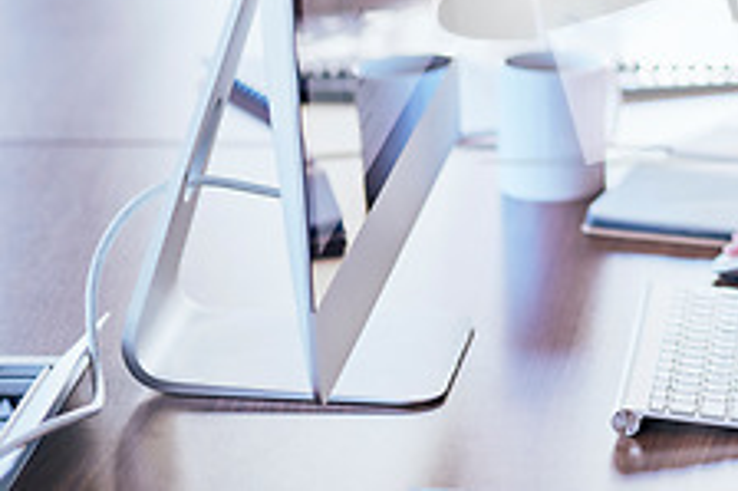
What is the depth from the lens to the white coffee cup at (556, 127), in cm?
257.8
